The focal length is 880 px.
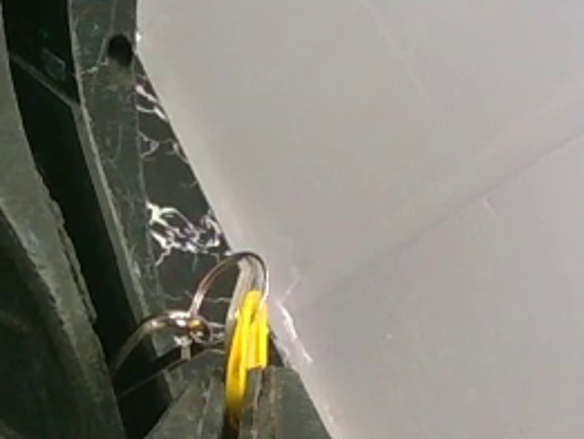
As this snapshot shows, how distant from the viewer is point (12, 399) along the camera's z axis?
0.158 m

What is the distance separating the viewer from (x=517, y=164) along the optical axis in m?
0.734

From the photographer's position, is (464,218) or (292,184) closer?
(464,218)

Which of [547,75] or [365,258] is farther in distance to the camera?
[365,258]

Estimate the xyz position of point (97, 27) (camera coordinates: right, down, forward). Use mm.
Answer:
(-36, -36, 168)

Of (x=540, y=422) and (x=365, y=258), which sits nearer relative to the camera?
(x=540, y=422)

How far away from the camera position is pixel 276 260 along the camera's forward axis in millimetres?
869

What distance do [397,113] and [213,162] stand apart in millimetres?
211

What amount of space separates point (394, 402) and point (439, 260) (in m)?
0.135

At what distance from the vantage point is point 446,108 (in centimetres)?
77.1

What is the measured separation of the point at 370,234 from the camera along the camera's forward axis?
0.811 meters

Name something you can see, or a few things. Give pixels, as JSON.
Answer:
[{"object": "yellow key", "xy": [245, 348]}]

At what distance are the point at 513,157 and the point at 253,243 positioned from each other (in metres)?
0.277

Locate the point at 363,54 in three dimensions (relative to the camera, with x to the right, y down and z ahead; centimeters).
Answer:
(6.5, -14.9, 81.9)

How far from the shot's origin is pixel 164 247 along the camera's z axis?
796mm

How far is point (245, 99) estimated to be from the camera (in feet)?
2.937

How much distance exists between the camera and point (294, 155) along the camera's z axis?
86.0cm

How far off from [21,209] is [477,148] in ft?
2.109
